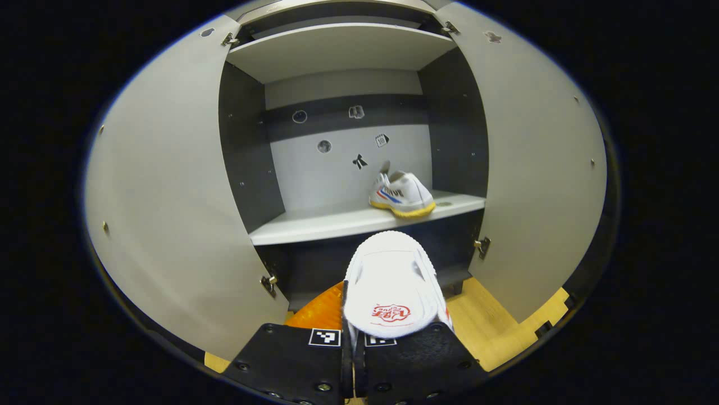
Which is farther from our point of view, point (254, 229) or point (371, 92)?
point (371, 92)

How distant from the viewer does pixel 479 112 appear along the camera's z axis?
23.1 cm

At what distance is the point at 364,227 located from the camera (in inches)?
11.68

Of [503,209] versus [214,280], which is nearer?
[214,280]

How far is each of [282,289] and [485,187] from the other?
502mm

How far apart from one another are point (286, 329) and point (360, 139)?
1.598ft

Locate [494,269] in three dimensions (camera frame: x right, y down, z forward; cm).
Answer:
(25.0, 13.4, 24.0)

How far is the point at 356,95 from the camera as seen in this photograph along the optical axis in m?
0.416

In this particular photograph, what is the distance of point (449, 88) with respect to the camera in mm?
277

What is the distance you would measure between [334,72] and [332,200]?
17.25 inches

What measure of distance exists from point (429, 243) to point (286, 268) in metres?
0.412

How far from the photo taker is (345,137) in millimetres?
455

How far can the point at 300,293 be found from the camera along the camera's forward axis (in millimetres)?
355

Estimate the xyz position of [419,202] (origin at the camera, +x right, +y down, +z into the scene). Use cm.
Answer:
(9.7, -0.4, 27.3)

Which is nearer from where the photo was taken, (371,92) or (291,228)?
(291,228)

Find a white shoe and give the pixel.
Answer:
[390,278]

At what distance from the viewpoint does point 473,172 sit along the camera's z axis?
0.304 metres

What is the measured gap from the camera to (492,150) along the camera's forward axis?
22.7cm
